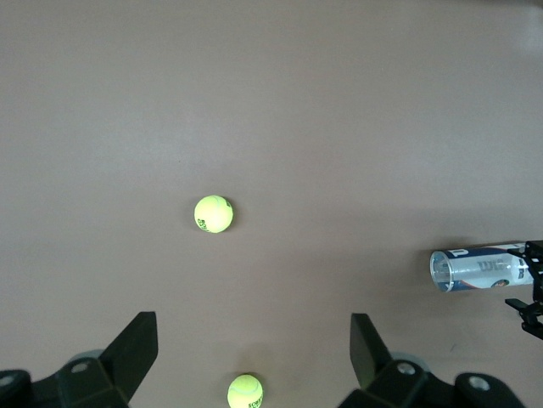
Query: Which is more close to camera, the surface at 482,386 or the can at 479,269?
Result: surface at 482,386
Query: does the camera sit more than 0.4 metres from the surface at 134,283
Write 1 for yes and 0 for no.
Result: 1
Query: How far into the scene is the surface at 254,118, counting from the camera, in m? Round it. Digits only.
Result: 0.61
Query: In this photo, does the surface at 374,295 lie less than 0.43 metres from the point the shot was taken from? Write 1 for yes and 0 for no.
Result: 0
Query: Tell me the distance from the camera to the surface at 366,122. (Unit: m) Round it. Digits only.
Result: 0.61
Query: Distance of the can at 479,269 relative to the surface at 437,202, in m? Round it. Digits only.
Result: 0.14
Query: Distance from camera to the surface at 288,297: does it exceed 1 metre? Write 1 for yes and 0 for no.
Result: 0
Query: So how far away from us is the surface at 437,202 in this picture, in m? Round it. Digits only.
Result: 0.63
